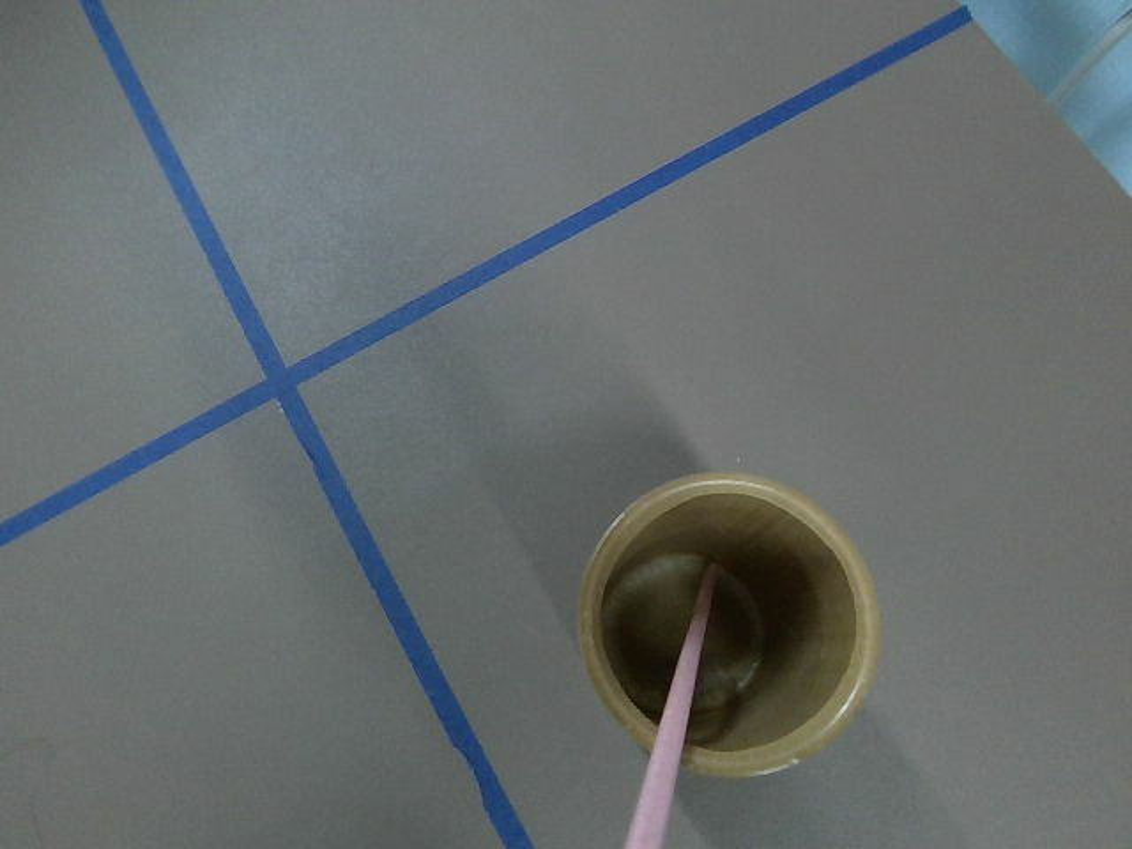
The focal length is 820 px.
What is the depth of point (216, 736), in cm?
33.7
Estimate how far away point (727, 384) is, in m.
0.373
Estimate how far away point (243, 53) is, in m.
0.430
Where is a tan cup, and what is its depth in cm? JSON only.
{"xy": [775, 529], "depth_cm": 26.1}
